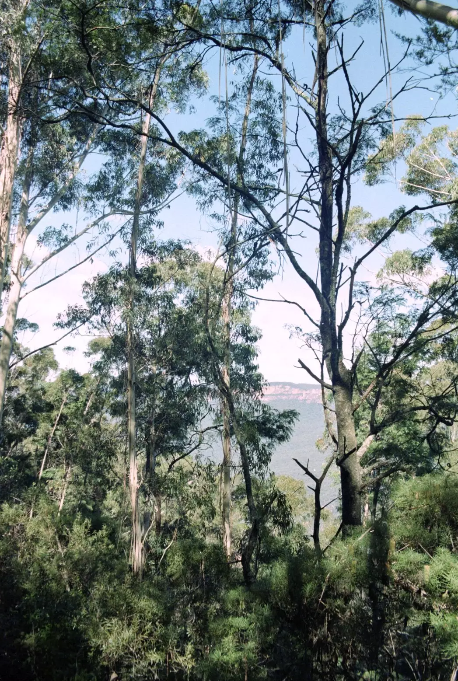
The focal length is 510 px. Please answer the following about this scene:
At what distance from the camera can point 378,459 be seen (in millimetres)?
9893

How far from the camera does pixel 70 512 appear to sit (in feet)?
28.4

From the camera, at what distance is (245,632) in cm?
278

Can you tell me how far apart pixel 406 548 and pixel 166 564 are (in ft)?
9.06

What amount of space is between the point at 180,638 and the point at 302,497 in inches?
404

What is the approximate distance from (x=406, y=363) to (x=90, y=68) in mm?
6426

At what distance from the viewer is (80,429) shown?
10602 mm

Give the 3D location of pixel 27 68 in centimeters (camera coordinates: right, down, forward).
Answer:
(-252, -341, 639)

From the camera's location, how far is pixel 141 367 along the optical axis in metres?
7.28

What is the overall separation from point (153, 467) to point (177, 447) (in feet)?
2.21

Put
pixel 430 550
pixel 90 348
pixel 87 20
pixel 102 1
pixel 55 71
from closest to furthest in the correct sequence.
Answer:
1. pixel 430 550
2. pixel 102 1
3. pixel 87 20
4. pixel 55 71
5. pixel 90 348

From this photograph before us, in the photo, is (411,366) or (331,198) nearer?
(331,198)

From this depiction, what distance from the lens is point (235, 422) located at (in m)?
3.45

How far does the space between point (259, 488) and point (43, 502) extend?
2.77 m

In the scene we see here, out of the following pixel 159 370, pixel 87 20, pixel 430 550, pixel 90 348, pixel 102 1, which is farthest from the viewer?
pixel 90 348

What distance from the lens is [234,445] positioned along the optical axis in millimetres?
7960

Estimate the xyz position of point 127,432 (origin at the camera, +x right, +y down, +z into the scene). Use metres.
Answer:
(-1.44, 1.31, 7.19)

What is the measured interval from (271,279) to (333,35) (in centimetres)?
372

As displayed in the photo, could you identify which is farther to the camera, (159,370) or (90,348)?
(90,348)

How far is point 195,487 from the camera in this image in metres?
7.04

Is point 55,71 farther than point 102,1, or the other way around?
point 55,71

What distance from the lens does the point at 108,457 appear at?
28.1 ft

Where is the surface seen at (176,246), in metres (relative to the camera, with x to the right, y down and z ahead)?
(-0.84, -1.53, 8.25)
